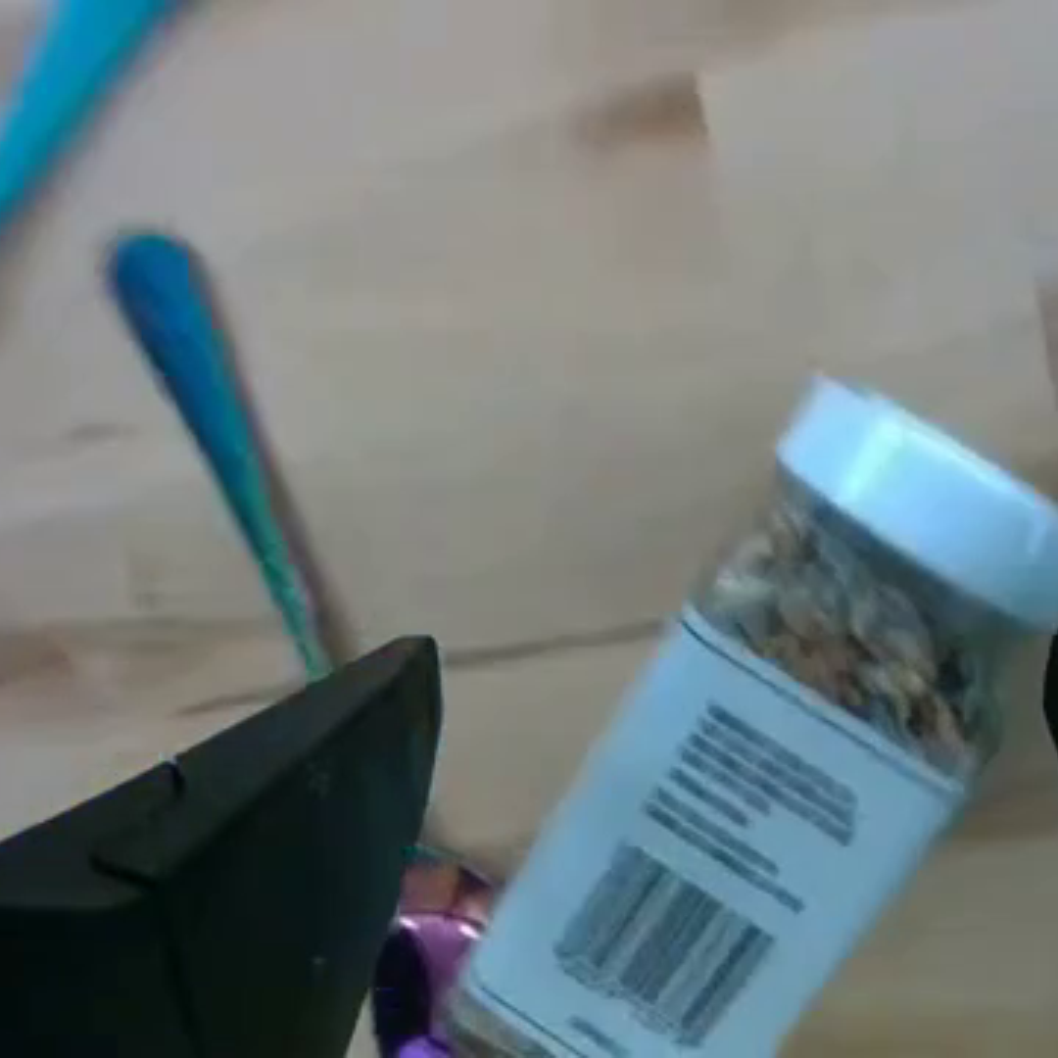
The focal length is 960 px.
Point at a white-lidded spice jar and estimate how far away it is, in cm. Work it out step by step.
Pixel: (803, 736)
Opposite edges: (627, 697), (910, 870)
Span in the image = √((910 - 627)² + (870 - 697)²) = 332 px
True span ≈ 4.1 cm
Depth = focal length × true span / span in the image = 960 × 4.1 / 332 = 11.9 cm
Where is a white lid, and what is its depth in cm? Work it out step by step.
Pixel: (912, 486)
Opposite edges: (906, 557), (972, 452)
Span in the image = √((972 - 906)² + (557 - 452)²) = 124 px
True span ≈ 1.4 cm
Depth = focal length × true span / span in the image = 960 × 1.4 / 124 = 10.8 cm
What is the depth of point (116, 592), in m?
0.183
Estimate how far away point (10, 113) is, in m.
0.170
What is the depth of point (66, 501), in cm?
18.3
